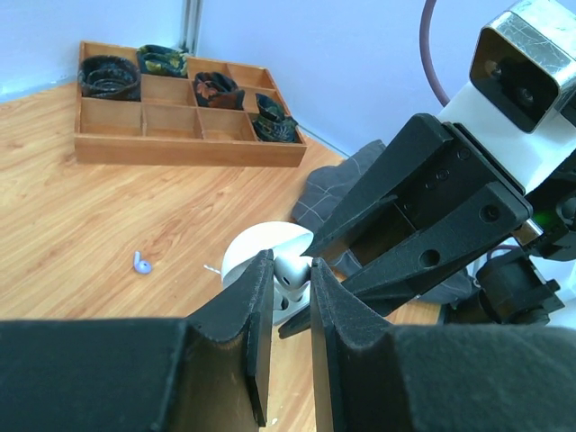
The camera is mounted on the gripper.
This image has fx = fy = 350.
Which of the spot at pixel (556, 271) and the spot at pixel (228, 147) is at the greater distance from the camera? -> The spot at pixel (228, 147)
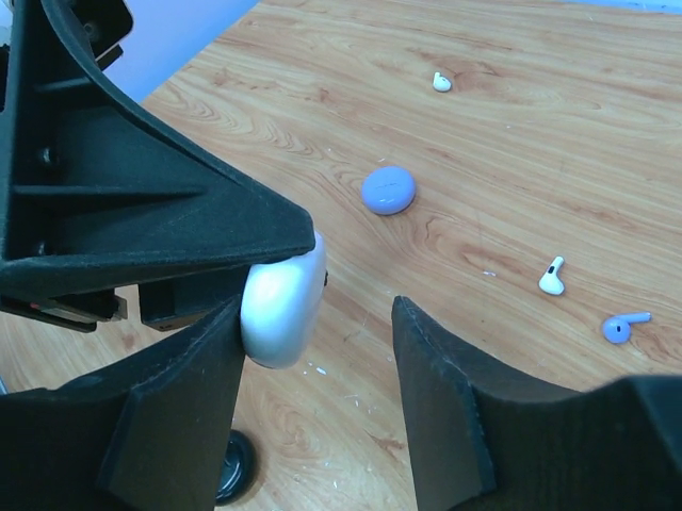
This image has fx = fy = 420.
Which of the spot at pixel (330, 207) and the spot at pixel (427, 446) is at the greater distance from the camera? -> The spot at pixel (330, 207)
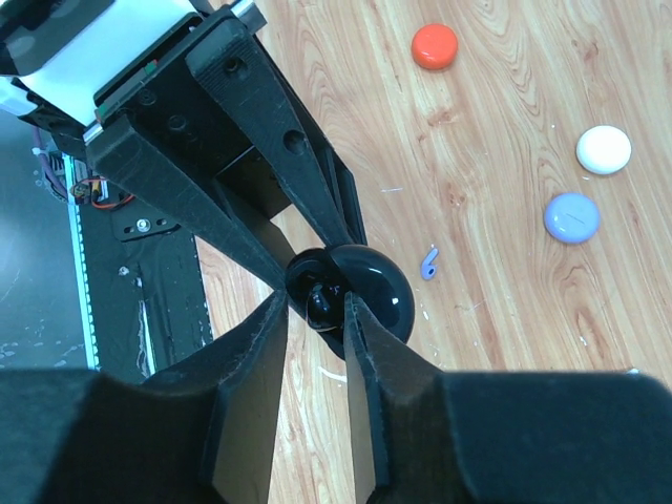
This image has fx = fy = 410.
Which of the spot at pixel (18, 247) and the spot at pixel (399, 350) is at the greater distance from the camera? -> The spot at pixel (18, 247)
